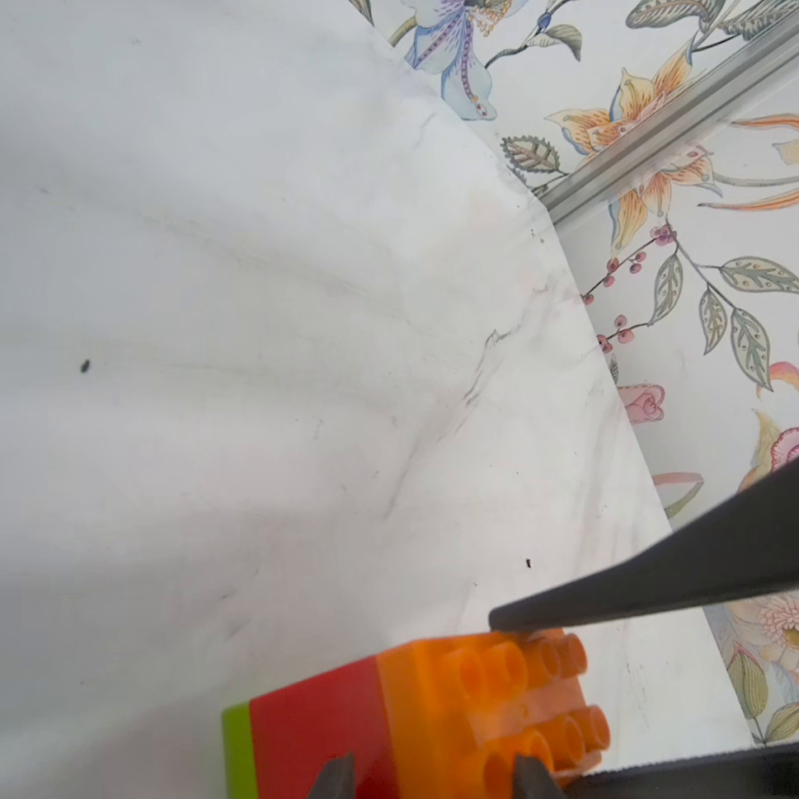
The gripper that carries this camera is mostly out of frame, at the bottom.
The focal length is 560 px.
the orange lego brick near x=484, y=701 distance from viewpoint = 0.10 meters
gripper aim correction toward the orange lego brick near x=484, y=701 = Right by 0.01 meters, up by 0.01 meters
